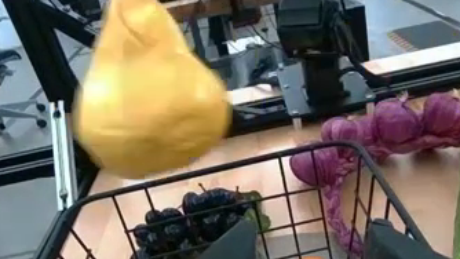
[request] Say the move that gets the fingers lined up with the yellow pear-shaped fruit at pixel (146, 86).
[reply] 0.065 m left / 0.018 m up
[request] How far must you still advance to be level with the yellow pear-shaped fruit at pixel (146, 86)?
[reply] approximately 0.092 m
